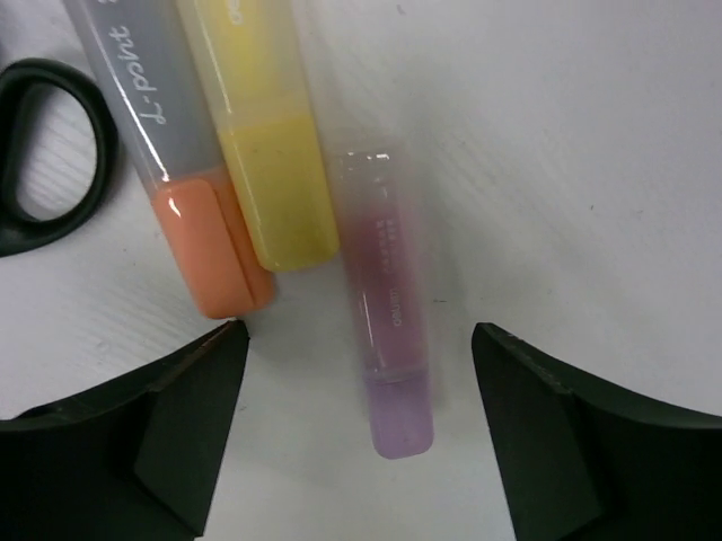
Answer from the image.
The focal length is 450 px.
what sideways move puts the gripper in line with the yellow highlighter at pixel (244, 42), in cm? left 2.5cm
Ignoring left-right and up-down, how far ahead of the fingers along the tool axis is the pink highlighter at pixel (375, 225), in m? 0.009m
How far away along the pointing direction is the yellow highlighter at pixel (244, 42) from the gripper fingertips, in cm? 1.9cm
